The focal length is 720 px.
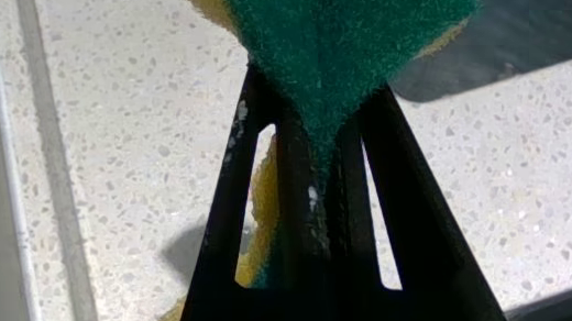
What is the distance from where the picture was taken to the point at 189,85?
31.3cm

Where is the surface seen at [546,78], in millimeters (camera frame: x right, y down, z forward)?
(118, -38, 332)

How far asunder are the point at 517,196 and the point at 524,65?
0.305 m

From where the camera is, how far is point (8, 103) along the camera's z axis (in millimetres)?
297

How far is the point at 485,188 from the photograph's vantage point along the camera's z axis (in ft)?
1.014

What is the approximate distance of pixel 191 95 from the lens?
31.2cm

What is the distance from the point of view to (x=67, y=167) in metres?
0.296

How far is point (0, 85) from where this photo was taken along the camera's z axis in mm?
300

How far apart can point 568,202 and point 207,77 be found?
163 millimetres

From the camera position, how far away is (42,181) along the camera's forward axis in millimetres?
286

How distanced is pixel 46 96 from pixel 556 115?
0.736 ft

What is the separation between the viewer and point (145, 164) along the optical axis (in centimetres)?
30.0

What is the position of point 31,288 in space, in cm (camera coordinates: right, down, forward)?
(-9.5, 4.7, 26.6)

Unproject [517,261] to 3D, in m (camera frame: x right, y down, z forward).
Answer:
(0.093, 0.040, 0.299)

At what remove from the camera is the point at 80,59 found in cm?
31.1
